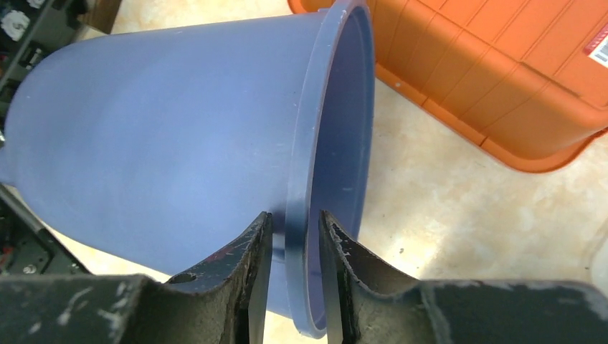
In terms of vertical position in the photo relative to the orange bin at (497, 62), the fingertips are further down.
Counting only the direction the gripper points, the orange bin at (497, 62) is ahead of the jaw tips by 0.15 m.
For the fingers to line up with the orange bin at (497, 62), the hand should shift 0.16 m to the right.
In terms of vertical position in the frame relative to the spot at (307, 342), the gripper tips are further up.
